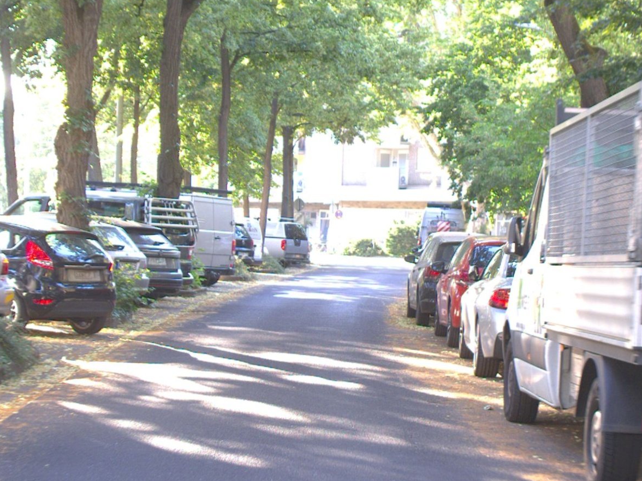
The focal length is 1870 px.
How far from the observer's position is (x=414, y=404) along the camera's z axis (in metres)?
16.2

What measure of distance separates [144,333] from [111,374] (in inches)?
269

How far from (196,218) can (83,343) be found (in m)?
13.6

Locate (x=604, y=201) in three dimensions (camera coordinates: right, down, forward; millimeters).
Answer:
(1653, -228, 11006)

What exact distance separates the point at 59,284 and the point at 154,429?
32.0 feet

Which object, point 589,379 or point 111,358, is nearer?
point 589,379

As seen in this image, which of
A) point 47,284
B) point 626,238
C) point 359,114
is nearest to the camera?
point 626,238

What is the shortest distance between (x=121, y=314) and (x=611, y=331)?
14549mm

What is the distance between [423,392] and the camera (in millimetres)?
17433

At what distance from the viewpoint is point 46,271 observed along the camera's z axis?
23.2m

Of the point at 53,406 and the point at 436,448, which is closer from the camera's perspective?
the point at 436,448

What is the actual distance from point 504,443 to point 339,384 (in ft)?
15.1

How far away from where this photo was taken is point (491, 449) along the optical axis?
13136mm

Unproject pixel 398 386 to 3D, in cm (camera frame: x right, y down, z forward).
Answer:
(74, 139, 1796)

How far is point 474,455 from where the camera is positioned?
12.8 metres

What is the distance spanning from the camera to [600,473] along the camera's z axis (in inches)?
428

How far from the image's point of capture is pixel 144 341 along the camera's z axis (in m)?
23.8

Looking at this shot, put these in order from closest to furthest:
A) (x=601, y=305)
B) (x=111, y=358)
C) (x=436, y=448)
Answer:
(x=601, y=305)
(x=436, y=448)
(x=111, y=358)

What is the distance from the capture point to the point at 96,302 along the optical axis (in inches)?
928

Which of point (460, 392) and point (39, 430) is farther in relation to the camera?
point (460, 392)

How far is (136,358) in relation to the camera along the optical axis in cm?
2077

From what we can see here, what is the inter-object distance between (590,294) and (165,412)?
15.7 feet

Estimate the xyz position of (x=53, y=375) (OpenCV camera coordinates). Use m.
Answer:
(-2.60, 1.30, 18.09)
